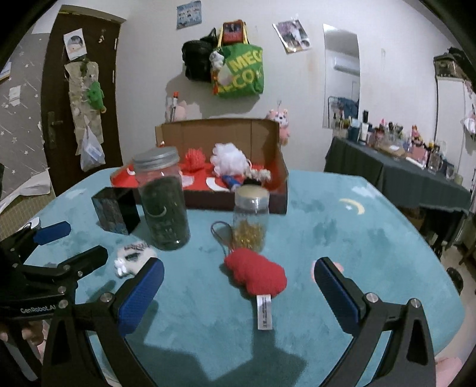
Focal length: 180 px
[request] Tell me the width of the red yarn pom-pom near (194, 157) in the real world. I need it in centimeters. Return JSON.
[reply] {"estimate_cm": 5.2}
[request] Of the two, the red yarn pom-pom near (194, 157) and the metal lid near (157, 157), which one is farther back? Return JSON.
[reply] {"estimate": "red yarn pom-pom"}
